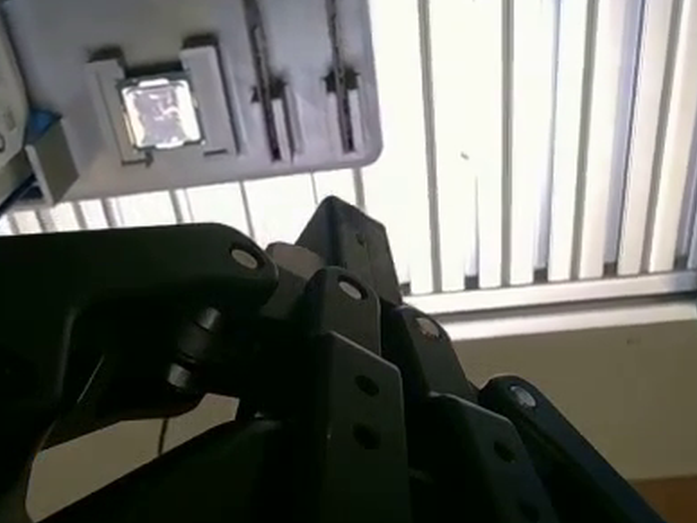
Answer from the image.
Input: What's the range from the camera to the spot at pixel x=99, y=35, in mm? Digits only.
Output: 333
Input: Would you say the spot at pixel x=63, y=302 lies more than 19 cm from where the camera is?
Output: nope
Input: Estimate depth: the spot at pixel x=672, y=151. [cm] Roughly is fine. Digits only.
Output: 38
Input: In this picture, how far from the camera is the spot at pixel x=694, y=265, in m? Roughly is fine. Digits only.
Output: 0.41
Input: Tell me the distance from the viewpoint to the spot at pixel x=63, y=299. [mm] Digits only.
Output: 84
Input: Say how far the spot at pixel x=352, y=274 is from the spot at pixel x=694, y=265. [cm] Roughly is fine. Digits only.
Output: 35
